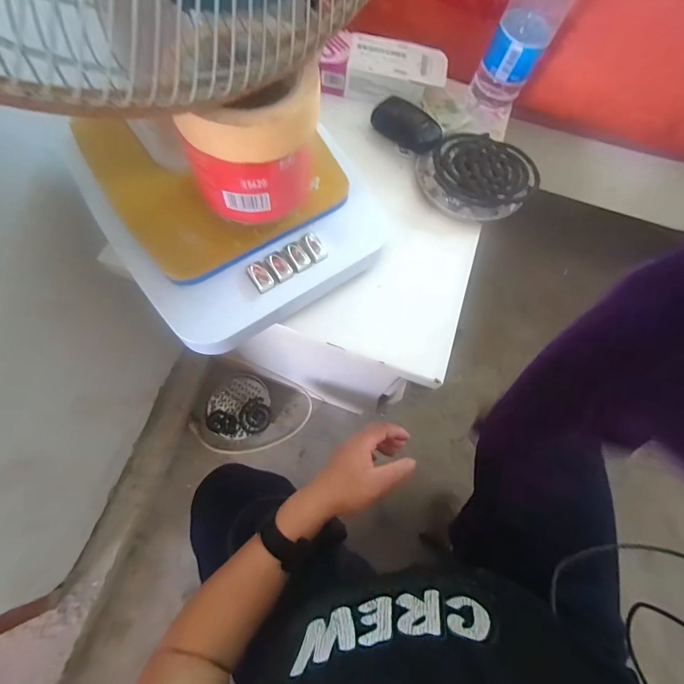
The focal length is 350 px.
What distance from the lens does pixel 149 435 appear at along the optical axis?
71.6 centimetres

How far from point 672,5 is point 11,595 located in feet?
3.81

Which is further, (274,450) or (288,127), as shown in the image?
(274,450)

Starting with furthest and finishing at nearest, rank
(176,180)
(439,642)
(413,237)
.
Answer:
(413,237), (176,180), (439,642)

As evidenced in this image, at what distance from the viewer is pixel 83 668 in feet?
1.96

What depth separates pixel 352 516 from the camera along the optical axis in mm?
768

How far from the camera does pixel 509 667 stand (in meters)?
0.21

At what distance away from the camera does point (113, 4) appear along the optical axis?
0.653 feet

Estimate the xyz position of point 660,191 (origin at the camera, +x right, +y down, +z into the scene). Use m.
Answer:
(0.534, -0.252, 0.594)

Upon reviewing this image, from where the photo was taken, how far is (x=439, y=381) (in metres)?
0.38

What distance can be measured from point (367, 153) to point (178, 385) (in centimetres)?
58.4

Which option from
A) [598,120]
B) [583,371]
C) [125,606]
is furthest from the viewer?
[125,606]

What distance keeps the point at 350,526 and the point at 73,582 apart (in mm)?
510

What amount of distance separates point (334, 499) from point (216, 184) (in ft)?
1.03

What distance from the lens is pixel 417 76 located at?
47.6 centimetres

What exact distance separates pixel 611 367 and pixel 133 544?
0.81 meters

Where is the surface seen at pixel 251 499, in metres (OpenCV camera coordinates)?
(-0.132, 0.229, 0.514)

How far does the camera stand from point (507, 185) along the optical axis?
17.70 inches

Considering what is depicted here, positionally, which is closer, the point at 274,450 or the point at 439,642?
the point at 439,642

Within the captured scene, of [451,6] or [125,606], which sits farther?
[125,606]

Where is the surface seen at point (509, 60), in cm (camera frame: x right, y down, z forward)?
(20.2, -34.1, 42.9)

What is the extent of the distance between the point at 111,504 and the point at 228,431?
24.2 cm

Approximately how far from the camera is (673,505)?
0.78 meters
